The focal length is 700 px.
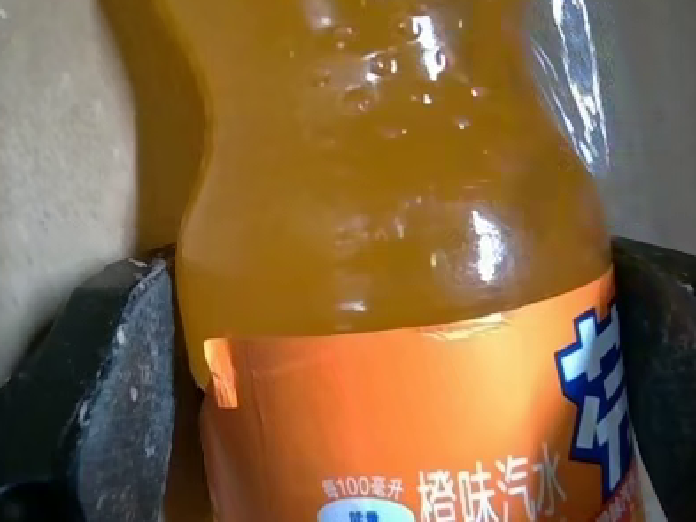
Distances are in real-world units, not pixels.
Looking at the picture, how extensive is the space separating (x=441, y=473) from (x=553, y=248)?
0.029 m

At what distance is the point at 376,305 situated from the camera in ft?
0.255

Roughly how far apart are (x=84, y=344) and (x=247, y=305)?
1.9 centimetres

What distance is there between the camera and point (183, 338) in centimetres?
9.4

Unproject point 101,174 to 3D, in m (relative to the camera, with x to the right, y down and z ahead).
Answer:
(-0.036, -0.013, 0.099)

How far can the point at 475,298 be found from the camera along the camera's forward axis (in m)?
0.078

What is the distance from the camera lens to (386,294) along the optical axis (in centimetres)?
7.8

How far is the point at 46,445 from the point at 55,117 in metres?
0.050

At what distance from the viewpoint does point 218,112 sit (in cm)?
8.7

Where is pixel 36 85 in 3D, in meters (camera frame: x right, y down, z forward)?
(-0.042, -0.024, 0.091)

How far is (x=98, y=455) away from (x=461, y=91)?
0.056 metres

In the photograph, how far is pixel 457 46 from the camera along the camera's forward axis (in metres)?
0.083

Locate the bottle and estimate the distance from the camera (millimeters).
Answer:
[385, 220], 79 millimeters

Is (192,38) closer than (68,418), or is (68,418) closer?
(68,418)

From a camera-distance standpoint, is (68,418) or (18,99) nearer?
(68,418)

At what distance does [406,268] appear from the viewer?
3.07 inches

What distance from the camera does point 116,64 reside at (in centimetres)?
10.2
